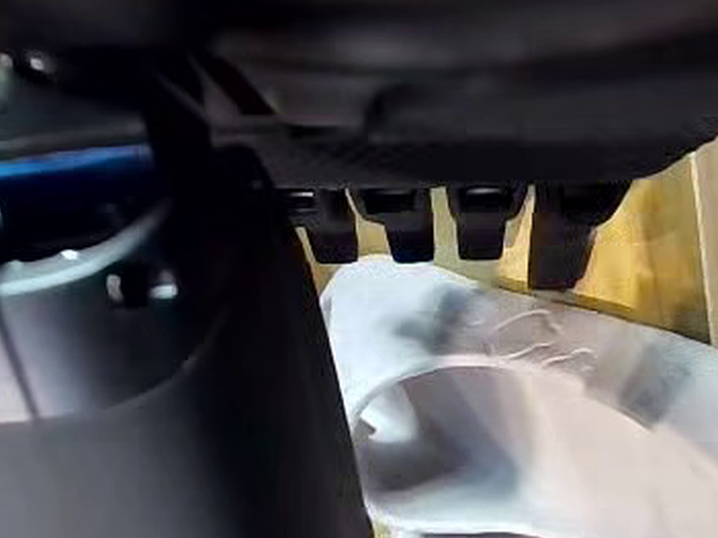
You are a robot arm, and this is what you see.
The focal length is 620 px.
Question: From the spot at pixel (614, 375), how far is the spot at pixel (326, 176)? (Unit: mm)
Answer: 84 mm.

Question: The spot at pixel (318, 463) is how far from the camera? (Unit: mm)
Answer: 61 mm.

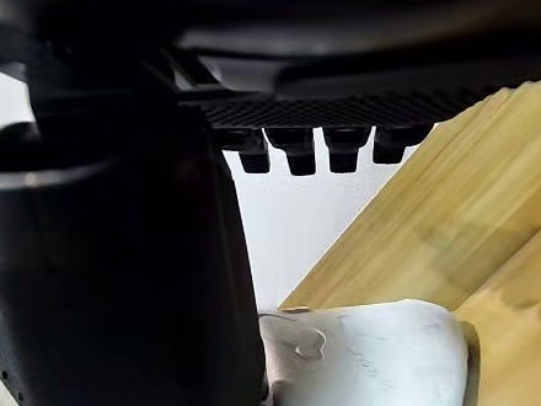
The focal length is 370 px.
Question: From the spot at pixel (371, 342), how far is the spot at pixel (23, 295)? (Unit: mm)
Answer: 65 mm.

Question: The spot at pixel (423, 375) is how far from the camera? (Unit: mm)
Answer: 76 mm.

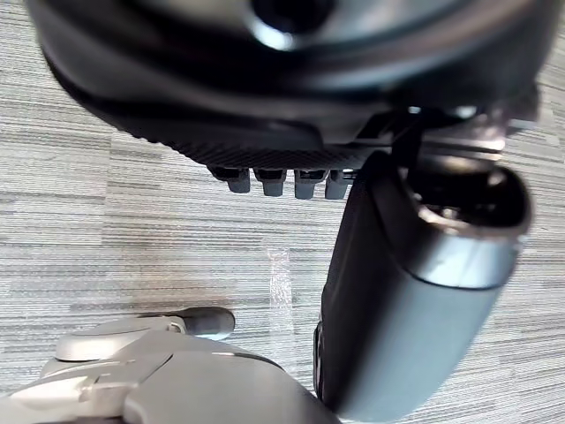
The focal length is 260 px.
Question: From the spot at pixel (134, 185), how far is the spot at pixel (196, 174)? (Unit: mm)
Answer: 120 mm.

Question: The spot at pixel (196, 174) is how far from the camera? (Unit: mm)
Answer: 563 mm.

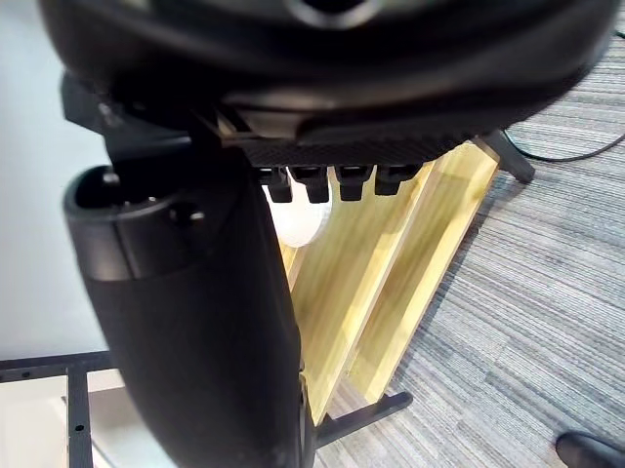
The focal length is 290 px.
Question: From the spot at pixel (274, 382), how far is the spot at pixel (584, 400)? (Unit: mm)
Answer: 637 mm.

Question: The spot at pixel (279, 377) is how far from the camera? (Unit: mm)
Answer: 62 mm.

